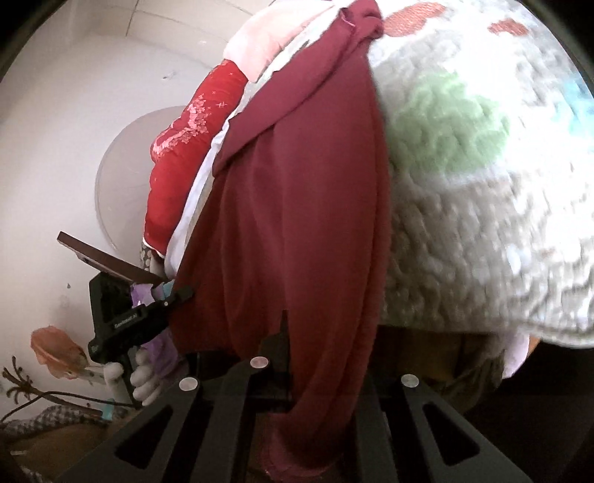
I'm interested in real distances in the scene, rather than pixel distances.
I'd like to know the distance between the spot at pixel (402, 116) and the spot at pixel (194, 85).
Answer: Around 106.8 inches
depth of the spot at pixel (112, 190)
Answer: Around 48.1 inches
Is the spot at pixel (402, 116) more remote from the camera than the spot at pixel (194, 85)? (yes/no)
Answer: No
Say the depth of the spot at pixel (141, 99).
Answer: Around 53.6 inches
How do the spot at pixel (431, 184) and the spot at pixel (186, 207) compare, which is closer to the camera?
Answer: The spot at pixel (431, 184)
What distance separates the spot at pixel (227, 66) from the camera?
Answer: Around 27.8 inches
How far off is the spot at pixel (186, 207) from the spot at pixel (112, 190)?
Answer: Around 44.9 inches
